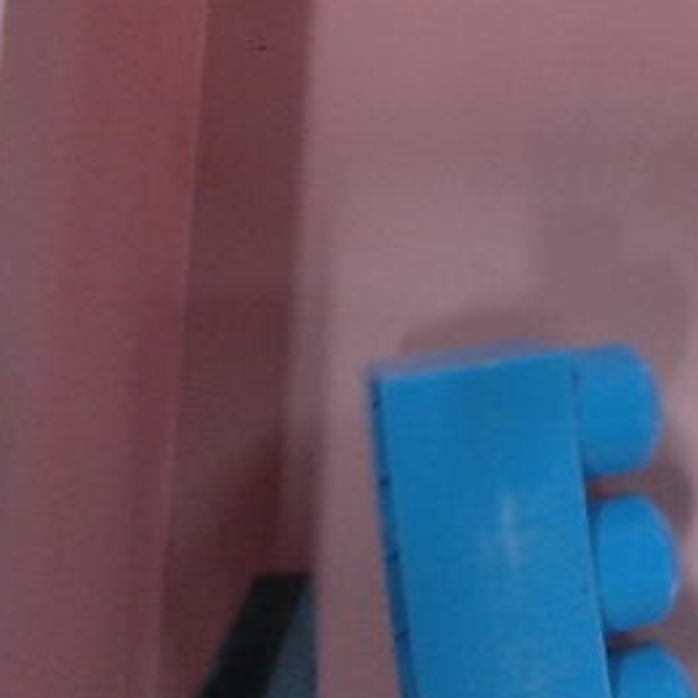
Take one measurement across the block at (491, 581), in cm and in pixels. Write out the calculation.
Physical size ≈ 5.8 cm
Opposite edges: (391, 595), (676, 558)
Size in pixels = sqrt((676 - 391)^2 + (595 - 558)^2) = 287 px
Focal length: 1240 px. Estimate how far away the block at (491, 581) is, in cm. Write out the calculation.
Distance from the camera = focal length * physical size / size in pixels = 1240 * 5.8 / 287 = 25.1 cm
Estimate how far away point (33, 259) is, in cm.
20.0
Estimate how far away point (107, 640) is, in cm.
24.1
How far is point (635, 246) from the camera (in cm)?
28.9
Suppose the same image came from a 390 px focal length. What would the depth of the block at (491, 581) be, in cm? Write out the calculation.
Distance from the camera = focal length * physical size / size in pixels = 390 * 5.8 / 287 = 7.9 cm
